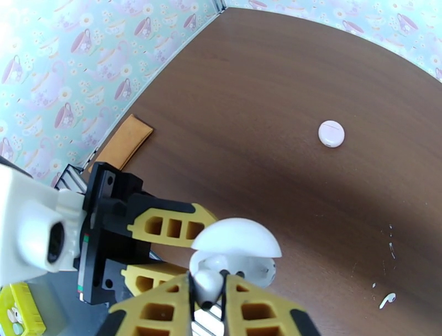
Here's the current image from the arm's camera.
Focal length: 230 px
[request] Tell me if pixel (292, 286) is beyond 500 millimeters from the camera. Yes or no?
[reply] no
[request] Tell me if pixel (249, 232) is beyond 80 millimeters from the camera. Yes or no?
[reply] yes
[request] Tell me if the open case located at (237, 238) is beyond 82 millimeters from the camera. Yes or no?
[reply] yes
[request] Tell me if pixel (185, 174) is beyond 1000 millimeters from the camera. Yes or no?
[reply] no
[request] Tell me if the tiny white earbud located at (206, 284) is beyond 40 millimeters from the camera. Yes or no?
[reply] yes
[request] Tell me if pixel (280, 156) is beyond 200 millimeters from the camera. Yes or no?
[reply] yes
